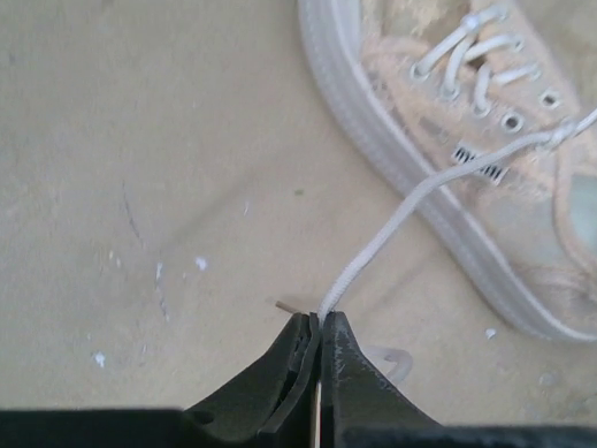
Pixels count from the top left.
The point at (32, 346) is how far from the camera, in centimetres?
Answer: About 26.1cm.
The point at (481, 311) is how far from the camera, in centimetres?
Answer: About 27.0cm.
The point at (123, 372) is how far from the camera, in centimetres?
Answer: About 26.3cm.
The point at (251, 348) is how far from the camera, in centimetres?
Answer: About 26.5cm.
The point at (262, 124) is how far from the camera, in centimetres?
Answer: About 26.6cm.
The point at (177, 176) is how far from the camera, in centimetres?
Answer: About 26.4cm.
